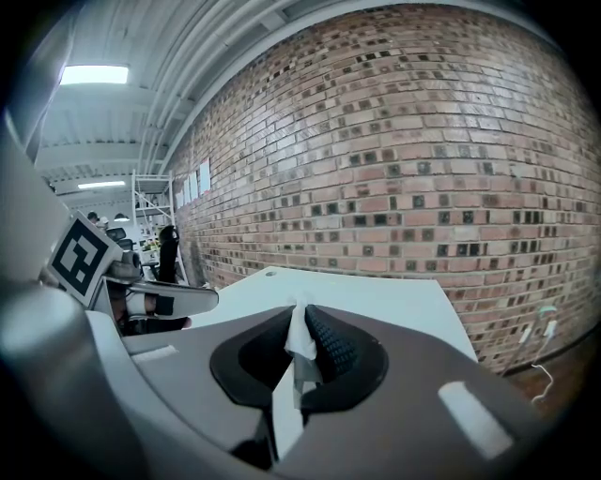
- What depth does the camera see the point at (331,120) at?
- 50.2 centimetres.
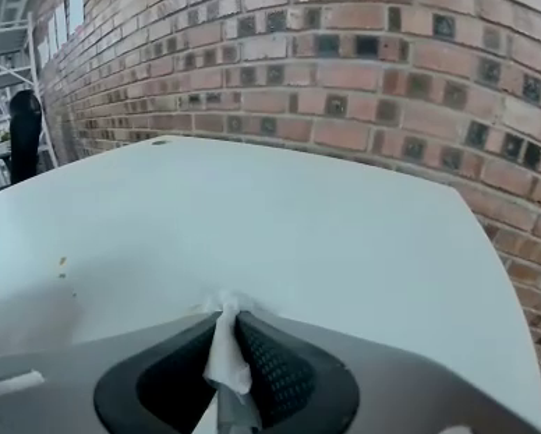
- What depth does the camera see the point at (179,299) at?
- 12.8 centimetres.
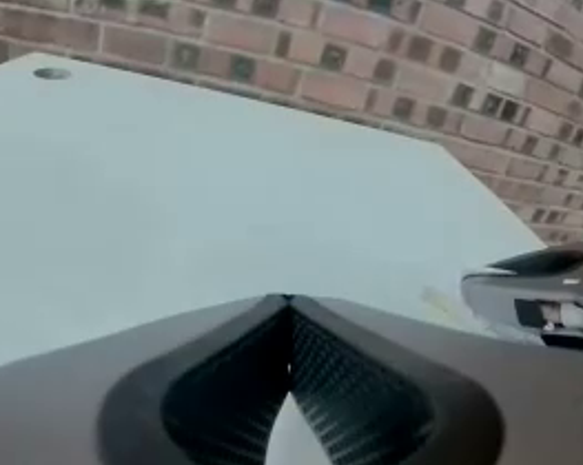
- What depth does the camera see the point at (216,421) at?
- 8.3 centimetres.
